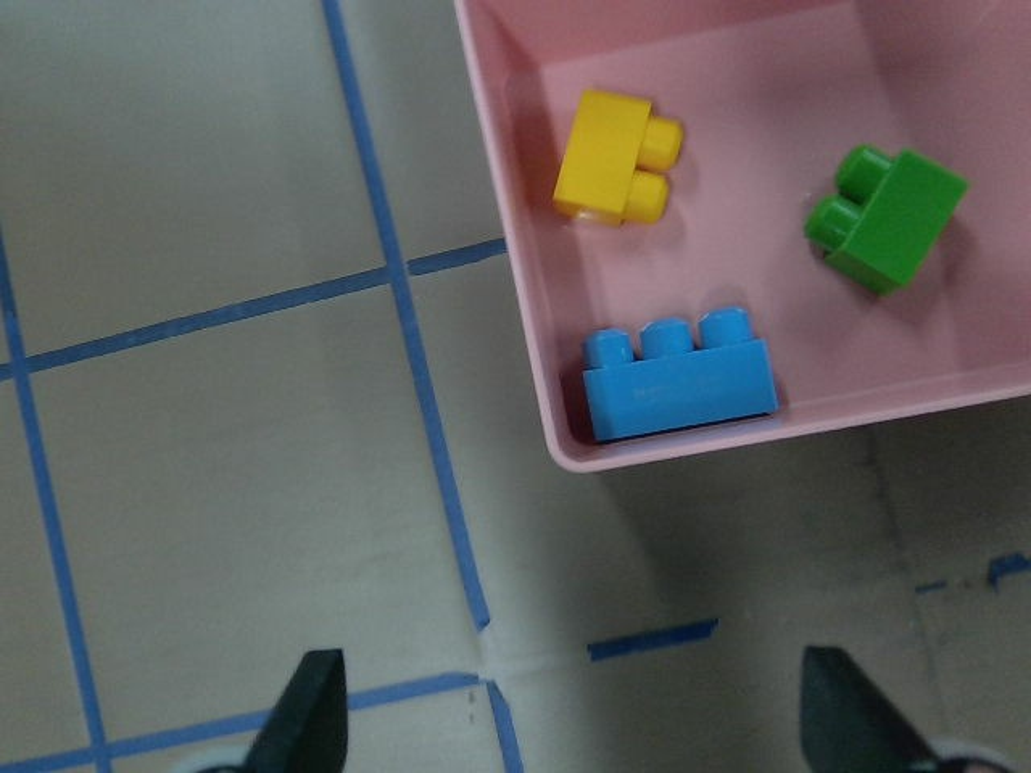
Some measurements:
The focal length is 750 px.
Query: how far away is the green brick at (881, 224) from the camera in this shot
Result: Approx. 37.9 centimeters.
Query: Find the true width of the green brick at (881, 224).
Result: Approx. 5.7 centimeters.
